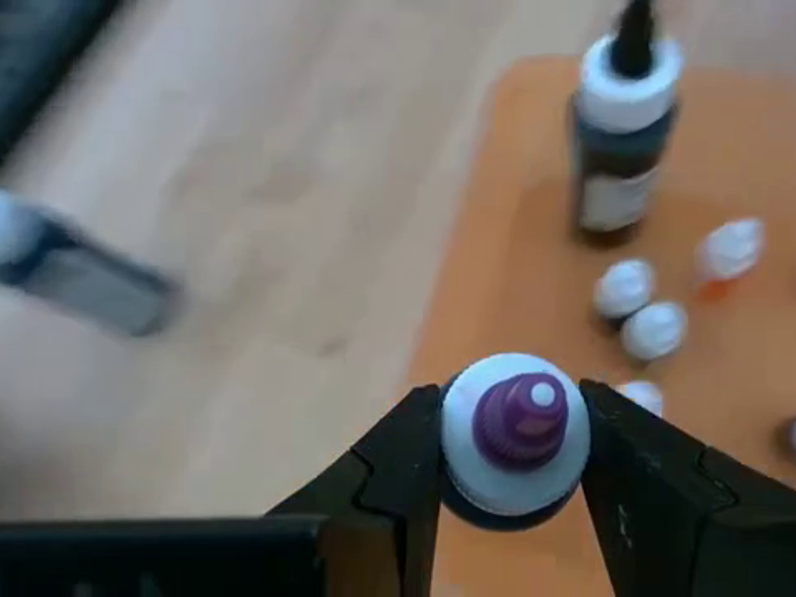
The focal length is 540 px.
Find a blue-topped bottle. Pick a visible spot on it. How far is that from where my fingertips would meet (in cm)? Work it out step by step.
Where the fingertips would meet: pixel (503, 398), depth ≈ 11.0 cm
Blue-topped bottle: pixel (27, 249), depth ≈ 20.0 cm
Forward = object depth - fingertip depth = 20.0 - 11.0 = 9.0 cm
Right of the fingertips ≈ -17.1 cm
Down from the fingertips ≈ -4.0 cm
Distance = sqrt(forward^2 + right^2 + down^2) = sqrt(9.0^2 + (-17.1)^2 + (-4.0)^2) = 19.7 cm
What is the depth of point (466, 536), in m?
0.21
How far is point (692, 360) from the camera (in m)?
0.22
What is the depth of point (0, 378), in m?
0.27
